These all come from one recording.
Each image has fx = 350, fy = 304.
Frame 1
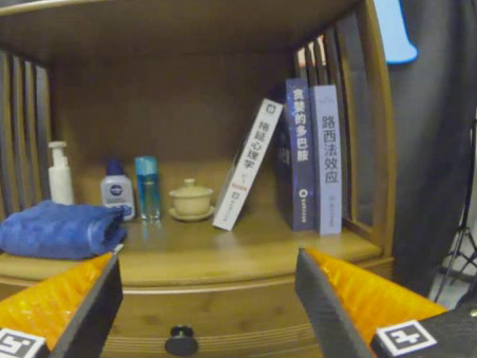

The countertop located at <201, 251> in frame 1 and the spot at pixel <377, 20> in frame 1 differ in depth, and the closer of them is the spot at pixel <377, 20> in frame 1.
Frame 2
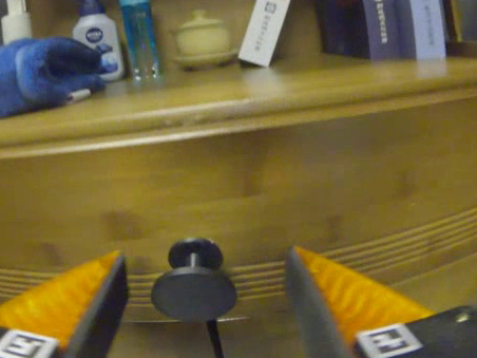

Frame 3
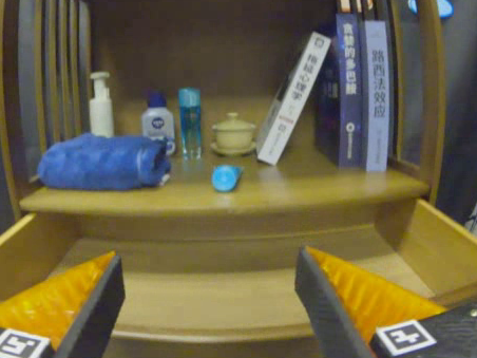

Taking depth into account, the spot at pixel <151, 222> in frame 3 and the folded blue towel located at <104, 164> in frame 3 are 14 centimeters apart.
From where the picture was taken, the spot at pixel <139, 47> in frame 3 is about 64 centimeters away.
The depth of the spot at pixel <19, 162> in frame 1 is 50 centimeters.
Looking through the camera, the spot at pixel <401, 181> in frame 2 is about 18 centimeters away.
